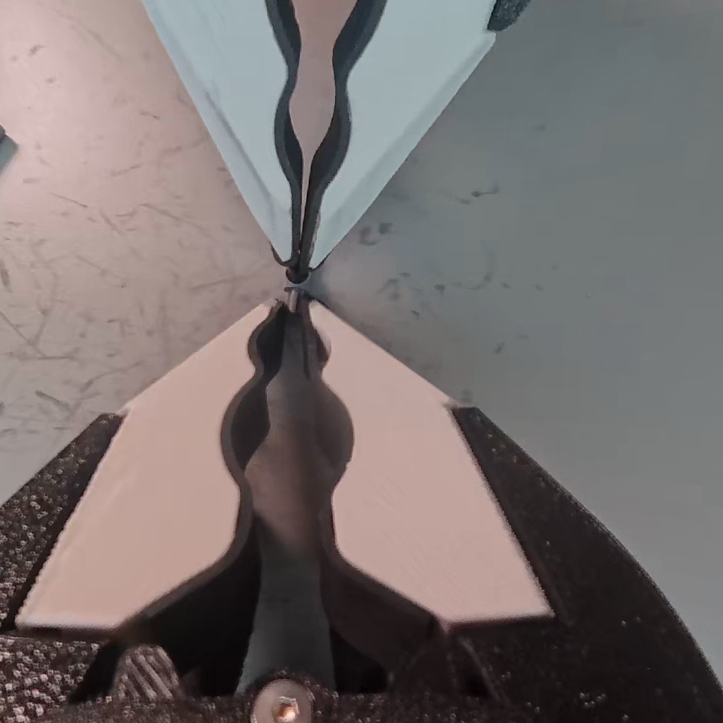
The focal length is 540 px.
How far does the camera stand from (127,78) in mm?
167

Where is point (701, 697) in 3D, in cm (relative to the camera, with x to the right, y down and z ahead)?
(3.5, 3.5, 6.1)

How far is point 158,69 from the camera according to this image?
0.168 meters

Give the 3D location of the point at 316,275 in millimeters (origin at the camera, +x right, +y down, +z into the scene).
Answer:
(-15, -25, 157)

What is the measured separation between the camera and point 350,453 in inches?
3.64

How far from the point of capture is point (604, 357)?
0.157 meters

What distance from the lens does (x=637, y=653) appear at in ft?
0.211

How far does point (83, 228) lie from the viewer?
15.5 centimetres

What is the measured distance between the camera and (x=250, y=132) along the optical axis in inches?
4.13

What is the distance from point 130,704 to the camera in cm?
5.0

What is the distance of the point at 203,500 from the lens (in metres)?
0.077
